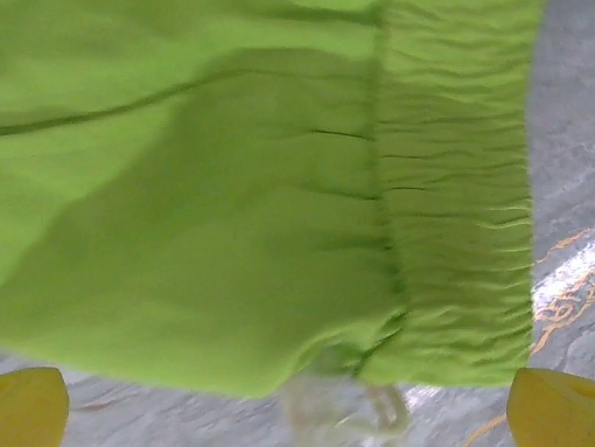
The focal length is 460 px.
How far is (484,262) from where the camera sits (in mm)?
133

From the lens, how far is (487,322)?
0.131 metres

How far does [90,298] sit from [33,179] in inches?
1.64

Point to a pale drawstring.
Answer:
(350, 432)

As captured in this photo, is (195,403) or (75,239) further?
(195,403)

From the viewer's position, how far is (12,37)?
127 millimetres

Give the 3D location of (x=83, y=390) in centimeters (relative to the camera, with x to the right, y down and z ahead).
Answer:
(-10.3, 8.0, 21.4)

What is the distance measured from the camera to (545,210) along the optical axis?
0.158 meters

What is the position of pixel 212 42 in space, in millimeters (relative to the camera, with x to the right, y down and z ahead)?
(-25, -53, 134)

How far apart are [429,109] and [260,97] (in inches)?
2.00

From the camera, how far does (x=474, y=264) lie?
0.437ft

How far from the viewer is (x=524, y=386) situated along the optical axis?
0.089m

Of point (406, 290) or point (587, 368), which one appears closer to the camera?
point (406, 290)

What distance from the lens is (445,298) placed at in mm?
131

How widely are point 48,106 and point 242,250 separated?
0.072 metres

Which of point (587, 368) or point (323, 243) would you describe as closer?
point (323, 243)

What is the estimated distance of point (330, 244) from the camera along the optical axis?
0.450 feet

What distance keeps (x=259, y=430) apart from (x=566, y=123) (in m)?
0.167
